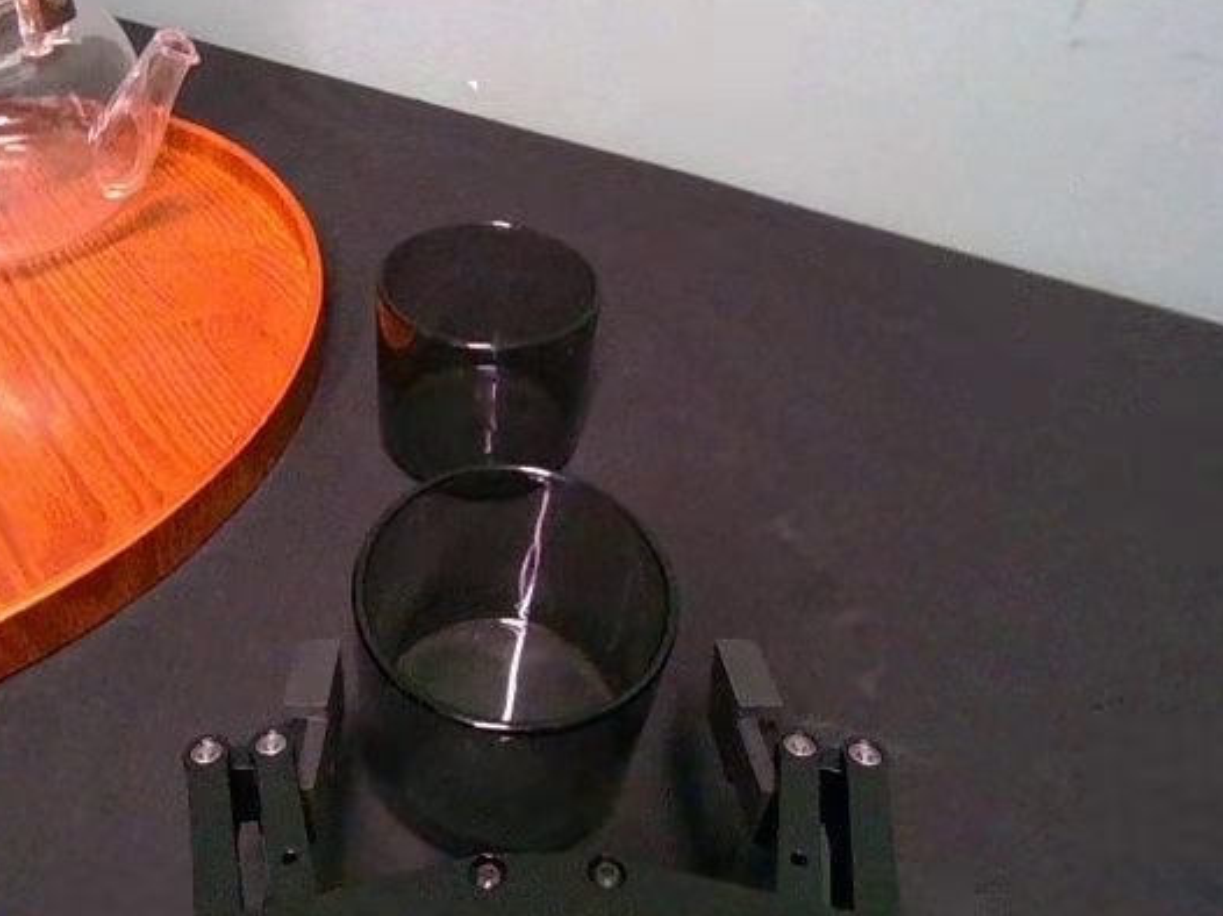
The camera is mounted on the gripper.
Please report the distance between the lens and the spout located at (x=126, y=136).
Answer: I'd say 33.4cm.
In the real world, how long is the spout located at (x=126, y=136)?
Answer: I make the spout located at (x=126, y=136) about 6.6cm.
